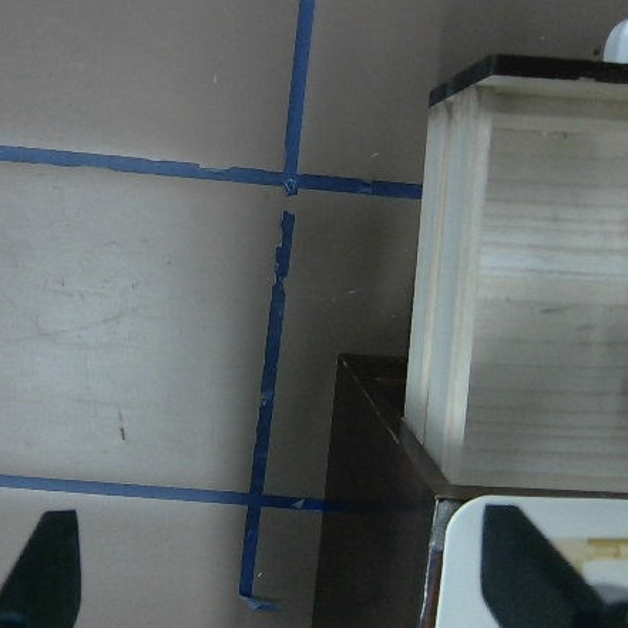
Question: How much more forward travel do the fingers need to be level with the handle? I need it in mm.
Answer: 232 mm along the approach axis.

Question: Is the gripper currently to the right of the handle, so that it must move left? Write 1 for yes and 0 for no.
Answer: 0

